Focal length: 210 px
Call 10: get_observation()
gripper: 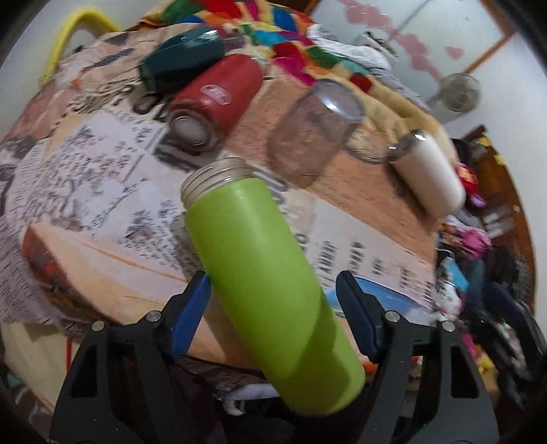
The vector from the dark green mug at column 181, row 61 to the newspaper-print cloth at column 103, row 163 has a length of 127 millimetres.
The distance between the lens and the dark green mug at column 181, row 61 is 152 millimetres.
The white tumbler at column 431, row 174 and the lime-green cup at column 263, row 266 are 281 millimetres apart.
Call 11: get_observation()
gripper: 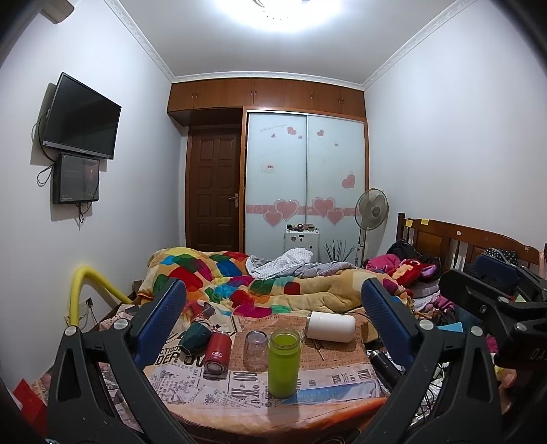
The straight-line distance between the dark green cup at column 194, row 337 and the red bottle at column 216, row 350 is 80 millimetres.
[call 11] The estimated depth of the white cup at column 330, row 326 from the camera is 510 millimetres.
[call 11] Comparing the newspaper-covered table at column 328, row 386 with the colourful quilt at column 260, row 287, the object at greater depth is the colourful quilt.
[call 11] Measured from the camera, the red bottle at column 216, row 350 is 425 millimetres away.
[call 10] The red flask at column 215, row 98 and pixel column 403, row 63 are 2199 millimetres apart.
